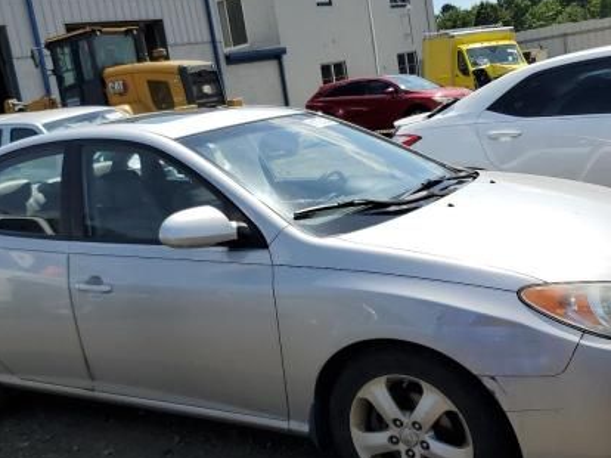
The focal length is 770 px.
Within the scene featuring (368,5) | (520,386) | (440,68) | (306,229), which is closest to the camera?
(520,386)

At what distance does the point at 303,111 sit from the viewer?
424 centimetres

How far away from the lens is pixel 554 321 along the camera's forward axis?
2476 mm

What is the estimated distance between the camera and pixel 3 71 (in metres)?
19.7

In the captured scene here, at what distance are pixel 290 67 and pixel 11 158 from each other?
80.4 feet

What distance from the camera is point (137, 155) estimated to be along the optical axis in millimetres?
3443

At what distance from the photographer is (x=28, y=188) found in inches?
151

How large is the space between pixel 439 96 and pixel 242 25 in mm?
13112

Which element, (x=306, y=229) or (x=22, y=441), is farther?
(x=22, y=441)

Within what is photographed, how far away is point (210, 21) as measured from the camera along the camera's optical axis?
23.9 m

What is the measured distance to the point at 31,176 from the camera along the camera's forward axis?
151 inches

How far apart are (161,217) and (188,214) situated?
0.43 metres

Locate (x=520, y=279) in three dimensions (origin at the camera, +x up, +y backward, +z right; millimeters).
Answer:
(-167, -2551, 704)

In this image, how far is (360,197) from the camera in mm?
3350

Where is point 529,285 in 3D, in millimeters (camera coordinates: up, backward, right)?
(-185, -2533, 727)

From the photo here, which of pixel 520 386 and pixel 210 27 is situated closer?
pixel 520 386

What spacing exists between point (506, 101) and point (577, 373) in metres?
3.97

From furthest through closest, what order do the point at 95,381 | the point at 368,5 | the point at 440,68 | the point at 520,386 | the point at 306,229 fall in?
the point at 368,5 > the point at 440,68 > the point at 95,381 > the point at 306,229 > the point at 520,386

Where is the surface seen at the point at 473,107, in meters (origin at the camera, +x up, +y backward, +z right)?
(0.98, -6.23, 1.34)

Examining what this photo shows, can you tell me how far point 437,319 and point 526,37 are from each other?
3714 centimetres

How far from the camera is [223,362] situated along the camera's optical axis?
3.10 meters

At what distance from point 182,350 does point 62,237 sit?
0.87 meters

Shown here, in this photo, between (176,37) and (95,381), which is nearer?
(95,381)
